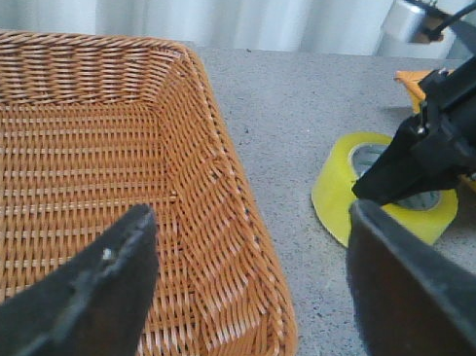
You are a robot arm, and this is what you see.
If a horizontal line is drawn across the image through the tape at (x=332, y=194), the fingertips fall below it.
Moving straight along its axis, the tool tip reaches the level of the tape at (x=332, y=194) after 24.4 centimeters.
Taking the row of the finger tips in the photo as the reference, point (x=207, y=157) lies above it.
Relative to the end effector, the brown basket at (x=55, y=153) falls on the left.
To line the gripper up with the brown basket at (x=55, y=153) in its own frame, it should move 15.2 centimeters left and 8.6 centimeters down.
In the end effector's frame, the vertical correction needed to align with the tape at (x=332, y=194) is 11.7 centimeters down.
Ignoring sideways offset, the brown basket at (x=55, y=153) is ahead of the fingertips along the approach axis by 25.6 centimeters.
